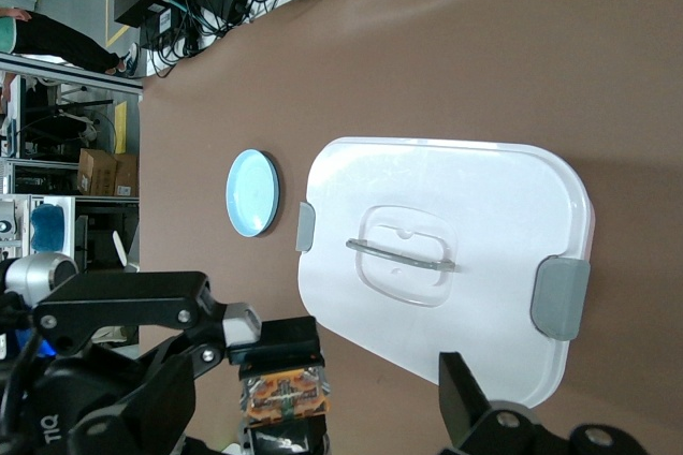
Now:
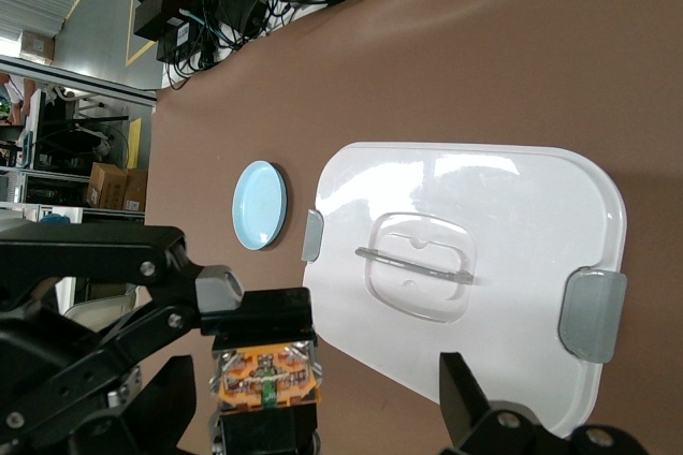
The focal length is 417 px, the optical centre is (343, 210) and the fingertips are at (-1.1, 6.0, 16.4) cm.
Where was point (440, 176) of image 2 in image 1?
[422, 171]
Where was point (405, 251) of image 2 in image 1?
[392, 241]
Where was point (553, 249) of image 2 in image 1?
[525, 239]
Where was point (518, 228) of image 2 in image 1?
[493, 219]
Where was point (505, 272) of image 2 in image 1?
[483, 260]
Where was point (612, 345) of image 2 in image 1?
[577, 324]
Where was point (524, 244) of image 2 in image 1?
[500, 234]
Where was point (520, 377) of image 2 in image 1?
[497, 354]
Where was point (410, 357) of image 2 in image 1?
[401, 339]
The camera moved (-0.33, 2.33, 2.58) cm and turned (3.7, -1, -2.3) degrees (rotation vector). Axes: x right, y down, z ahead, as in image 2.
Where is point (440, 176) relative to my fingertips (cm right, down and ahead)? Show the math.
Same point in image 1: (422, 171)
Lens distortion: small
Without the rotation = (422, 171) rotated by (-3.7, 1, 2.3) degrees = (430, 201)
Disparity in y = 201 - 176 = 25 px
Pixels from centre = 201 - 210 = -9 px
Depth = (focal length × move down - pixels from centre × move ahead) / disparity = (417 × 2.33 - (-9) × 2.58) / 25 = (971.61 - (-23.22)) / 25 = 994.83 / 25 = 39.8 cm
Right of the camera = (x - centre x) × depth / focal length = (440 - 343) × 39.8 / 417 = 9.3 cm
Down from the camera = (y - centre y) × depth / focal length = (176 - 210) × 39.8 / 417 = -3.2 cm
From the fingertips = (right, down, depth) - fingertips = (9.3, -3.2, 39.8) - (-1.1, 6.0, 16.4) = (10.4, -9.2, 23.4) cm
Between the fingers? no
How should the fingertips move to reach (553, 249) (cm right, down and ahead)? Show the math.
Same point in image 1: (525, 239)
Lens distortion: small
Without the rotation = (525, 239) rotated by (-3.7, 1, 2.3) degrees = (533, 274)
Disparity in y = 274 - 249 = 25 px
Pixels from centre = 274 - 210 = 64 px
Depth = (focal length × move down - pixels from centre × move ahead) / disparity = (417 × 2.33 - 64 × 2.58) / 25 = (971.61 - 165.12) / 25 = 806.49 / 25 = 32.3 cm
Right of the camera ≈ 16.4 cm
Down from the camera ≈ 3.1 cm
From the fingertips = (right, down, depth) - fingertips = (16.4, 3.1, 32.3) - (-1.1, 6.0, 16.4) = (17.5, -2.9, 15.9) cm
Between the fingers? no
